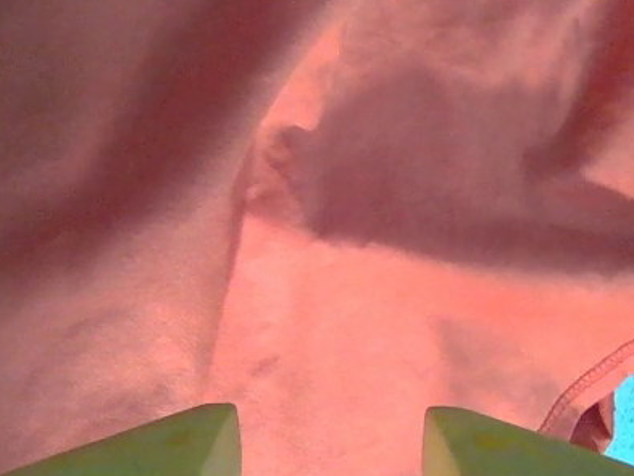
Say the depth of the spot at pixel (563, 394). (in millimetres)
263 mm.
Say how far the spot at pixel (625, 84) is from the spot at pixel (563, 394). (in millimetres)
128 mm.
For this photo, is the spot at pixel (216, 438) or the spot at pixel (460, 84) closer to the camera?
The spot at pixel (216, 438).
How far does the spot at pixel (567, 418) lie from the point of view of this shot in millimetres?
264 mm.
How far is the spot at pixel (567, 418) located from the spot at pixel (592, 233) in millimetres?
81 mm.
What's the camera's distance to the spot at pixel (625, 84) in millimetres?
244 mm.
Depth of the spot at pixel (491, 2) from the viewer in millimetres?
219 mm.
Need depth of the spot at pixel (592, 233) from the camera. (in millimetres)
242 mm.
